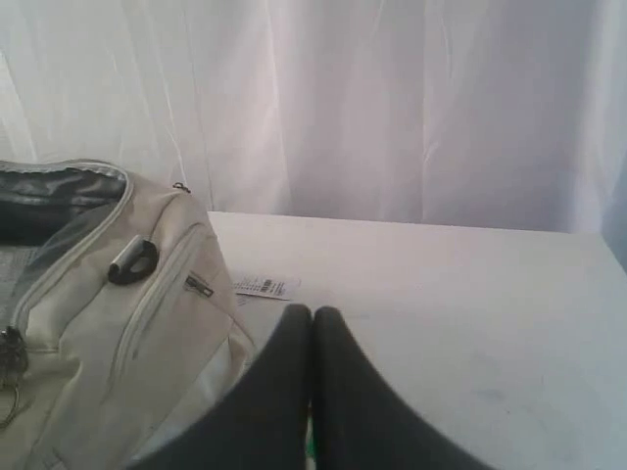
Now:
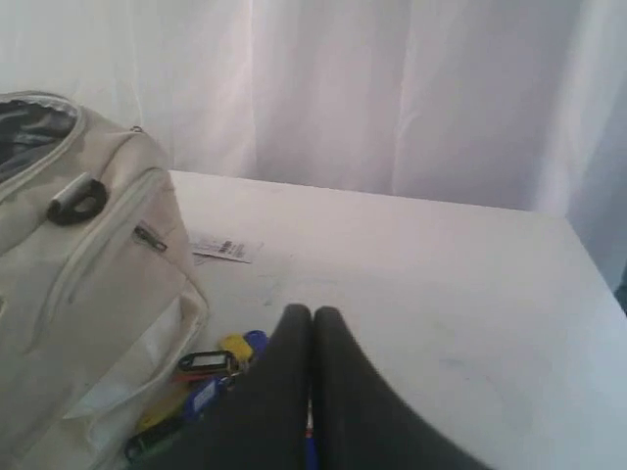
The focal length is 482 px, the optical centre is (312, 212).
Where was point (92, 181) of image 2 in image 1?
[144, 243]
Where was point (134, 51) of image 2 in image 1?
[170, 104]
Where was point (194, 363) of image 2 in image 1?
hidden
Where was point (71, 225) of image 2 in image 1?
[129, 285]
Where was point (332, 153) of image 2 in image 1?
[361, 184]
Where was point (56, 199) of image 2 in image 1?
[114, 262]
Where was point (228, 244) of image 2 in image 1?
[269, 283]
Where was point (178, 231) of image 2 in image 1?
[222, 277]
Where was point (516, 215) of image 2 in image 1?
[548, 236]
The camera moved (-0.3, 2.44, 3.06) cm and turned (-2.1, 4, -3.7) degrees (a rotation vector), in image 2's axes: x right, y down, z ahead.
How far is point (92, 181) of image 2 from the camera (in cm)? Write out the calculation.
In image 1: (144, 243)
Lens distortion: small
With the camera's turn undone = (144, 243) rotated by (2.1, -4, 3.7) degrees = (104, 214)
Disparity in y = 214 - 181 = 33 px
Pixels from centre = 214 - 212 = 2 px
Depth = (focal length * move down - pixels from centre * move ahead) / disparity = (482 * 2.44 - 2 * 3.06) / 33 = (1176.08 - 6.12) / 33 = 1169.96 / 33 = 35.5 cm
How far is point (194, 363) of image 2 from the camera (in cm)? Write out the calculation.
In image 1: hidden, so can't triangulate
Depth: about 42.8 cm
